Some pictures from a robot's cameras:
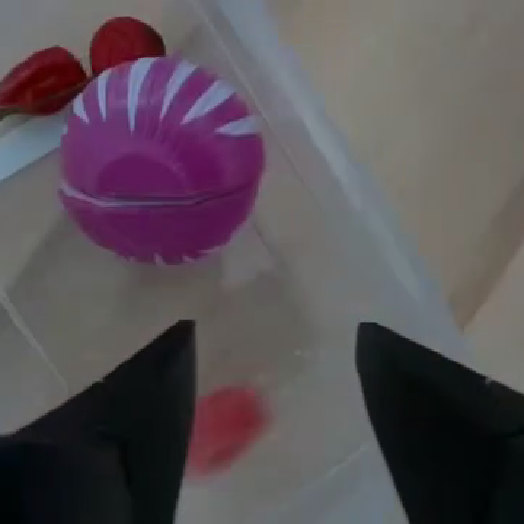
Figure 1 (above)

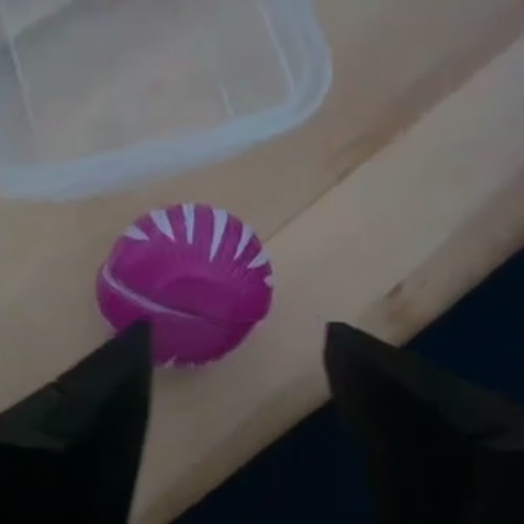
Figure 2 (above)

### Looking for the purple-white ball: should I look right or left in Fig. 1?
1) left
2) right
1) left

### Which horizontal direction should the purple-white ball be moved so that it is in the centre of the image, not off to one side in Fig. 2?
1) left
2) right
2) right

